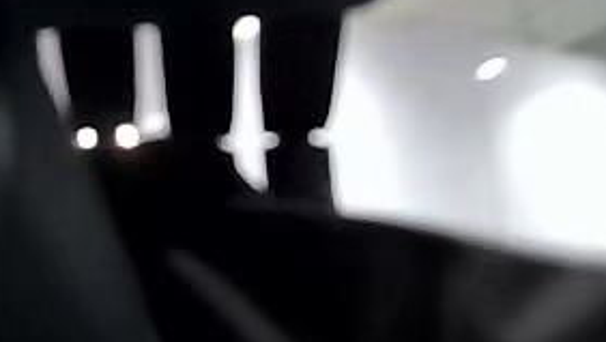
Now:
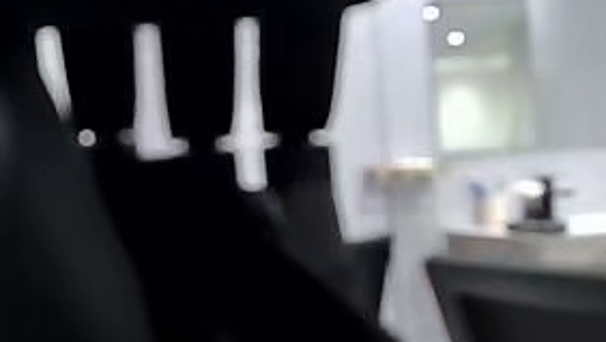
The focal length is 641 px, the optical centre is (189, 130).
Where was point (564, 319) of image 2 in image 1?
out of view
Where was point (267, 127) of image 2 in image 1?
on the gripper
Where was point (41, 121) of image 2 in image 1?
on the gripper
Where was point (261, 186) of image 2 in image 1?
on the gripper
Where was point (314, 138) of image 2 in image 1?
on the gripper
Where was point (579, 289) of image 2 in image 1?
out of view
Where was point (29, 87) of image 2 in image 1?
on the gripper
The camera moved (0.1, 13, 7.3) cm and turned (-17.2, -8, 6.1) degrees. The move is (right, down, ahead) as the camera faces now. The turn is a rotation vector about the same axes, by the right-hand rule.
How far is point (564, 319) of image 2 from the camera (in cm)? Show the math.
Match in image 1: out of view, so can't triangulate
Depth ≈ 47.3 cm
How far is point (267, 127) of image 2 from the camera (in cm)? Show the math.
Match in image 1: it moves with the camera, so can't triangulate
Depth ≈ 11.8 cm
